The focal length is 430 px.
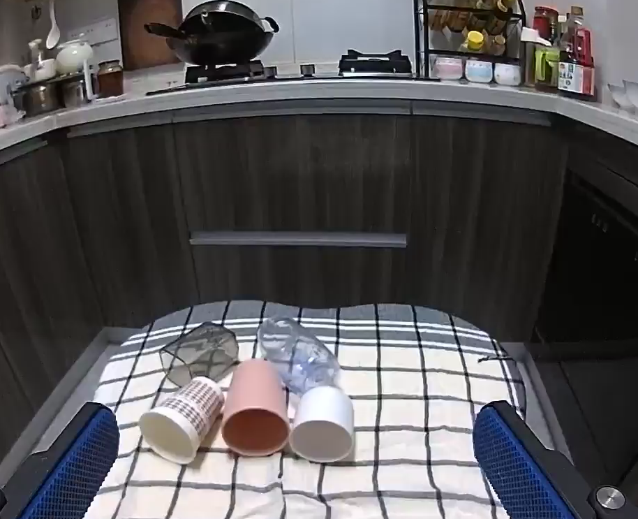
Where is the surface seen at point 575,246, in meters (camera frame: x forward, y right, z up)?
(0.898, 0.615, 0.037)

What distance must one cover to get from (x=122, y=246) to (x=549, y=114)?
1.24 metres

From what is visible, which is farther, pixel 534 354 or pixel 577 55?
pixel 534 354

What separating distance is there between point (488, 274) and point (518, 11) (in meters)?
0.86

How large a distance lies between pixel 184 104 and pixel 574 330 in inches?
43.26

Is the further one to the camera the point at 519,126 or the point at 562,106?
the point at 519,126

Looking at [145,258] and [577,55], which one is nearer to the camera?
[577,55]

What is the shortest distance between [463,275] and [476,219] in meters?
0.17

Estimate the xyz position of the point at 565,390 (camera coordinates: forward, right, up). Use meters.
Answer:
(0.903, 0.616, -0.312)

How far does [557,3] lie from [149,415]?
1570 mm

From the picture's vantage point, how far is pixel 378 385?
0.54 metres

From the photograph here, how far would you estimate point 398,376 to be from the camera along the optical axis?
557 mm

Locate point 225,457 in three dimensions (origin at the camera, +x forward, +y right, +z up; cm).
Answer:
(43.8, -10.4, -22.1)

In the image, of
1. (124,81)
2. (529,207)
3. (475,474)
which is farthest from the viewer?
(124,81)

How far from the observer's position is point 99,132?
104.6cm

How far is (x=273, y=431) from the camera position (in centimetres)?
44.6

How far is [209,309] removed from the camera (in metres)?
0.72

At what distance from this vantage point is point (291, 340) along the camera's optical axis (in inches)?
23.04

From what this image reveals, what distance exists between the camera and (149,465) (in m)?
0.42

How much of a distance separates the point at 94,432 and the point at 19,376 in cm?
113.7

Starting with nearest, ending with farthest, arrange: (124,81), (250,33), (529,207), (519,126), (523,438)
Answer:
(523,438) < (519,126) < (529,207) < (250,33) < (124,81)

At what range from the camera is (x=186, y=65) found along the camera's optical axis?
1478 millimetres

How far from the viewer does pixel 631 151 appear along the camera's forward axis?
631mm
